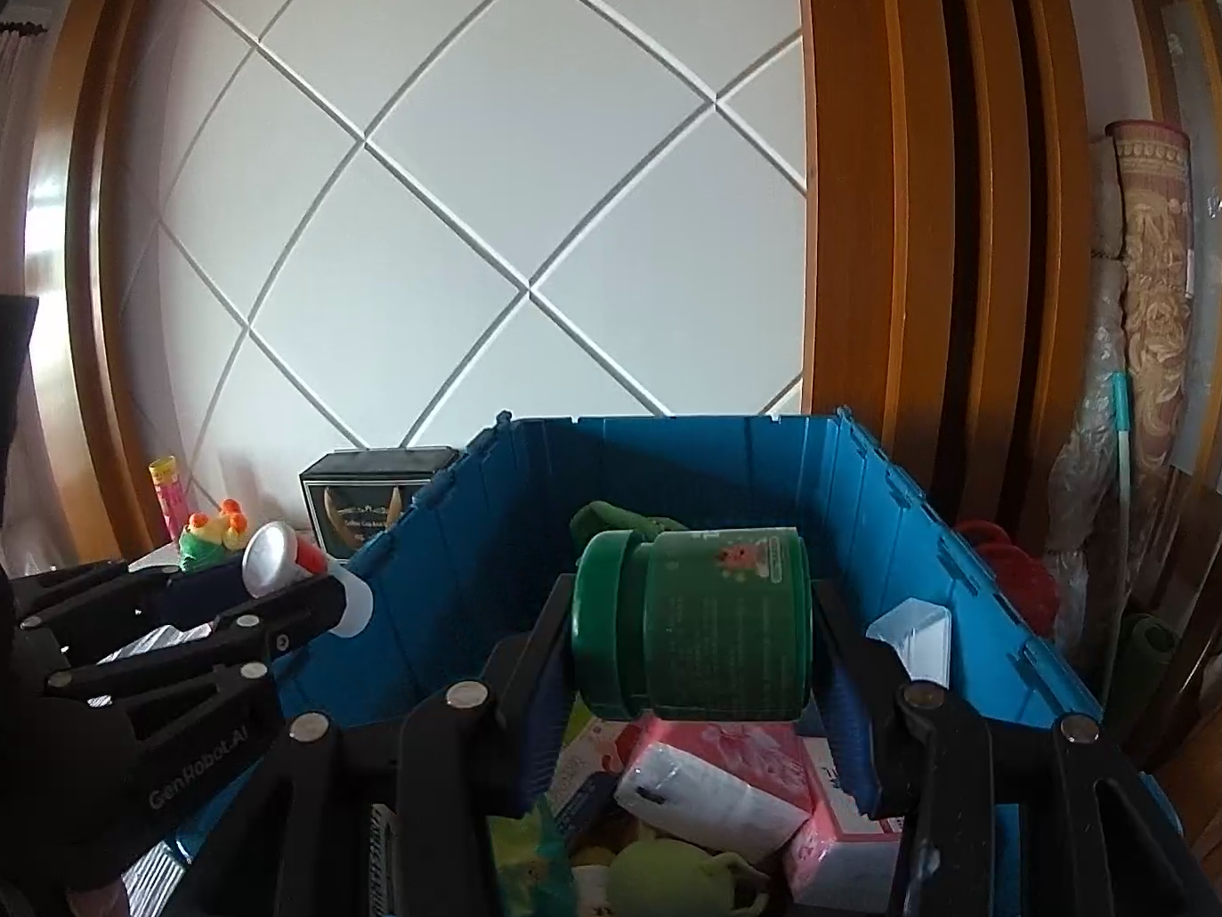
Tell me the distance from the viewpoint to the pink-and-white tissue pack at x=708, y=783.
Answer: approximately 21.2cm
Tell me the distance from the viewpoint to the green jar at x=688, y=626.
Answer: approximately 9.3cm
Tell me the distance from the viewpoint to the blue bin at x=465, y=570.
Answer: approximately 42.7cm
